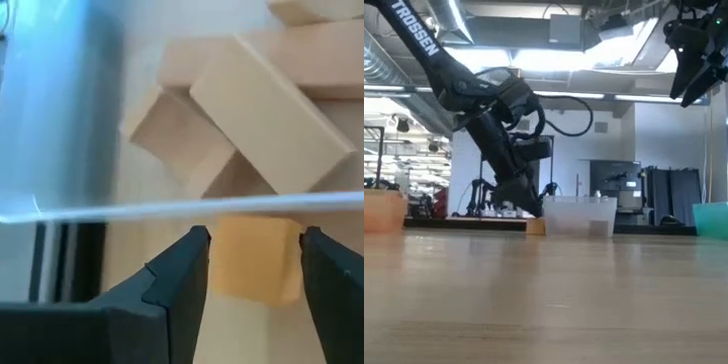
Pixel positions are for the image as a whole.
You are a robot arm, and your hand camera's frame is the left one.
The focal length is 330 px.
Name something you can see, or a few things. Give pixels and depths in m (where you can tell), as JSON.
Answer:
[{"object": "plain wood block", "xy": [250, 259], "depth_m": 0.120}, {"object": "clear bin", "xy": [51, 206]}]

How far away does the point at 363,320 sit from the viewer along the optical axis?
0.059m

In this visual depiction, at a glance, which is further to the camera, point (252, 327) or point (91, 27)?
point (91, 27)

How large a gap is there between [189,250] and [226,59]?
0.081 metres

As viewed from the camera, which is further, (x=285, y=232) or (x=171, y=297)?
(x=285, y=232)

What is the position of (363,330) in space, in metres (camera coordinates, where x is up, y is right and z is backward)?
(-0.029, 0.036, -0.059)

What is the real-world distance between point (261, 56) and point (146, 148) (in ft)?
0.242

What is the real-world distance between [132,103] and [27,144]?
60mm

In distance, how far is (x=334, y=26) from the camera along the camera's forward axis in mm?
129

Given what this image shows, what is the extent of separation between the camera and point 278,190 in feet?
0.377

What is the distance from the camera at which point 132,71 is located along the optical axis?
0.658ft

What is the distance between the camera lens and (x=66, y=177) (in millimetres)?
182

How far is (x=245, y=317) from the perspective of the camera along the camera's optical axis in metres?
0.139

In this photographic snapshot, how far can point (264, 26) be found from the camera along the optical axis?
0.158 m

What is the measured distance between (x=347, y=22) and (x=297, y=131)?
0.056 meters

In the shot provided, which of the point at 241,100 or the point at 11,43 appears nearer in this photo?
the point at 241,100

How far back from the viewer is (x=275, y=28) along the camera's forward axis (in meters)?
0.149

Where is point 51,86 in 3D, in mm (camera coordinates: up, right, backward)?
(50, -67, -181)
